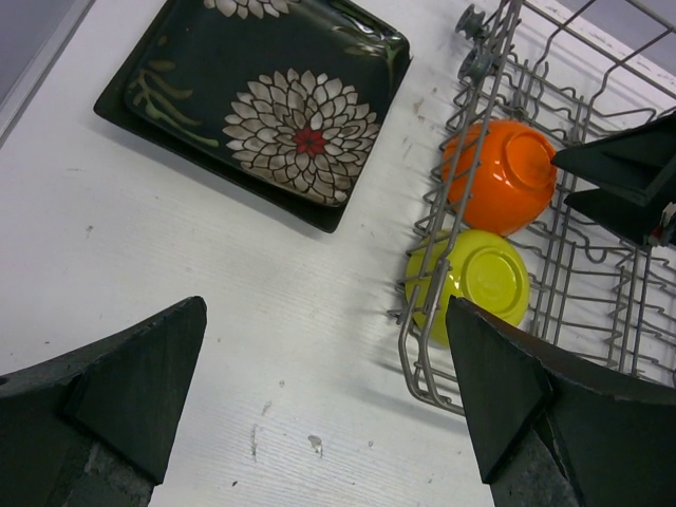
Does dragging the rack at column 602, row 293 leftward take it away from the middle of the image?
no
Which side of the yellow-green bowl at column 487, row 275 do I nudge, left or right, so it ends up closer to the middle of the image?
right
